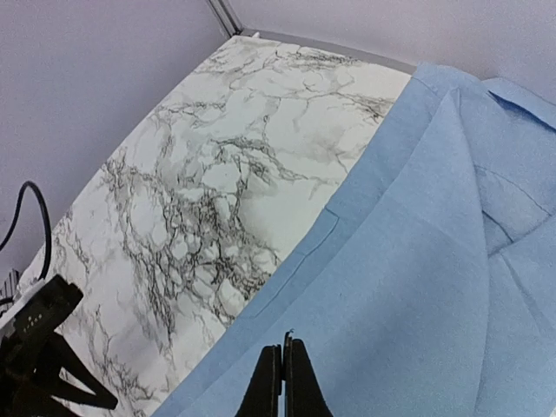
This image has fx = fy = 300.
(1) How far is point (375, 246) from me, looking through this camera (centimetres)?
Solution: 23.0 centimetres
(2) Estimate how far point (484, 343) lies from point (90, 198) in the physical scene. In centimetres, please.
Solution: 56.0 centimetres
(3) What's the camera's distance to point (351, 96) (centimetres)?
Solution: 33.6 centimetres
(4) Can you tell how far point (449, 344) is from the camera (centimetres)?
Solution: 17.1 centimetres
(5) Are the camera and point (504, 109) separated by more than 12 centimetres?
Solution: yes
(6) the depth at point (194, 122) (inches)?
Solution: 16.9 inches
